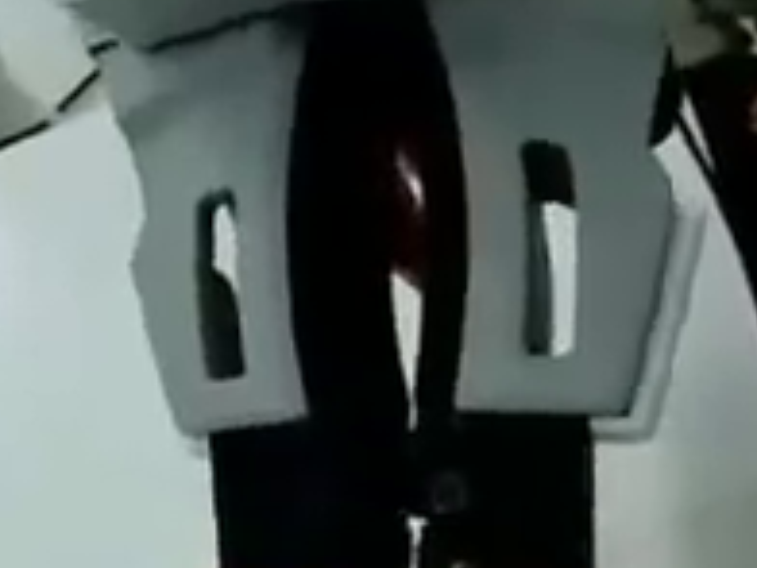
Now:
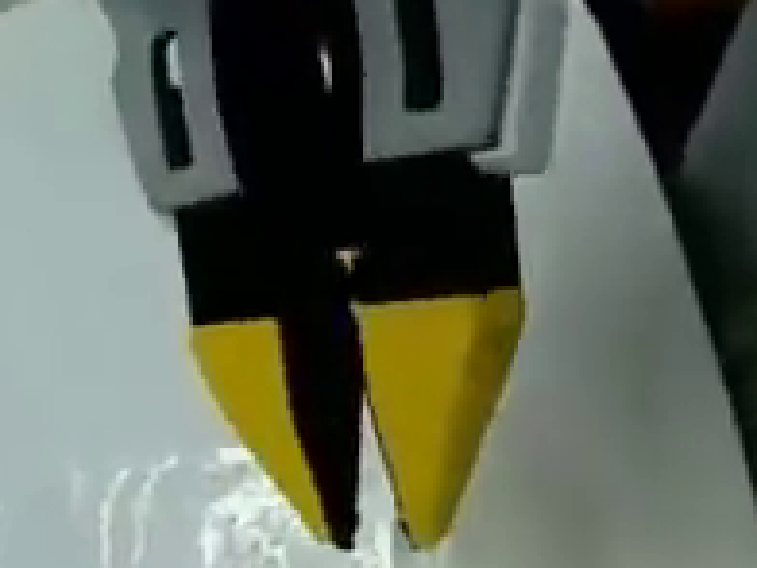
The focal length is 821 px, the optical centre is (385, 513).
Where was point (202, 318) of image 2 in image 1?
moved
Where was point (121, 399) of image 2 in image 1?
hidden
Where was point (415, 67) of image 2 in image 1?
moved
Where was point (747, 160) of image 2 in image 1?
out of view
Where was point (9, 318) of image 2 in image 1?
[146, 414]
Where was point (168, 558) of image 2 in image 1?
out of view
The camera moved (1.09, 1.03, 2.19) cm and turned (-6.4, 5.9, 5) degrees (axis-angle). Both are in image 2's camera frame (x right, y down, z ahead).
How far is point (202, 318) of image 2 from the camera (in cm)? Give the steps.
Same point in image 1: it moved, so can't triangulate
Estimated depth ≈ 14.7 cm
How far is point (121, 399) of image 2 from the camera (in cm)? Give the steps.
Same point in image 1: hidden, so can't triangulate
Estimated depth ≈ 26.5 cm
